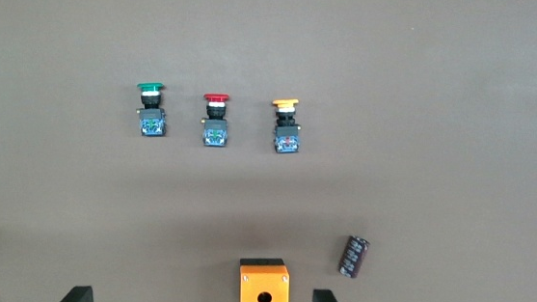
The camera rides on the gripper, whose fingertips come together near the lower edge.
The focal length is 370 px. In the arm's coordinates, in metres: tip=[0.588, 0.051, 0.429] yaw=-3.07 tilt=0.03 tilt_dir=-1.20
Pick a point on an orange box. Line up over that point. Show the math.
Orange box: at (265, 279)
Spot straight below the gripper: (223, 175)
Gap right in the image: about 0.062 m
Gap up in the image: about -0.149 m
Image right, in the arm's axes = (cos(yaw), sin(yaw)) = (cos(-3.07), sin(-3.07)) = (-0.997, -0.072)
Image up, in the arm's axes = (-sin(yaw), cos(yaw)) = (0.072, -0.997)
Move = gap right * image right + gap up * image up = 0.062 * (-0.997, -0.072) + (-0.149) * (0.072, -0.997) = (-0.073, 0.144) m
Goal = tip + move = (0.588, 0.051) + (-0.073, 0.144) = (0.515, 0.195) m
Distance to move = sqrt((-0.073)^2 + 0.144^2) = 0.161 m
Already lined up (within 0.02 m)? 0.161 >= 0.02, so no
